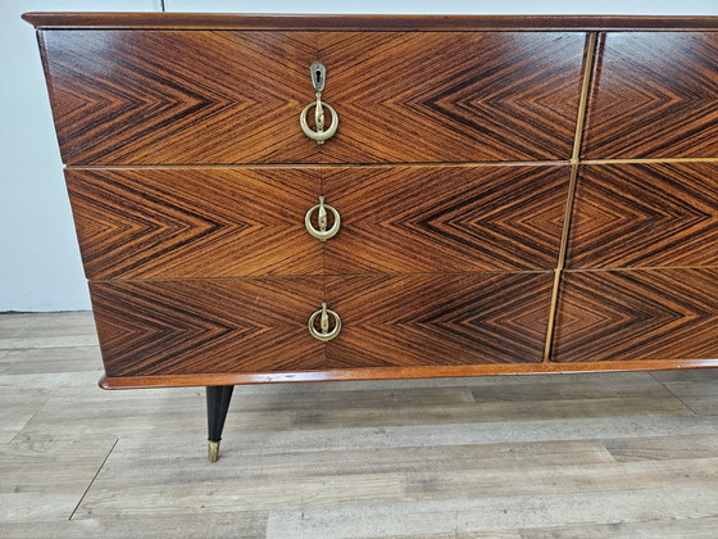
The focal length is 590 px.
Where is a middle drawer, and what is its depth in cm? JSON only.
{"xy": [281, 222], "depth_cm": 97.8}
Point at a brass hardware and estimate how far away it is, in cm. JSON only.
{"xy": [318, 108], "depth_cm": 91.7}
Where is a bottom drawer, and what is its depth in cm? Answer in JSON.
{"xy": [286, 315], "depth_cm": 103.3}
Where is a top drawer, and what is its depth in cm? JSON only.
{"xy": [276, 87], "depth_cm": 91.7}
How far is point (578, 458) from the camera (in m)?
1.21
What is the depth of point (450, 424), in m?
1.33
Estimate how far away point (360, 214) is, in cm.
98.1
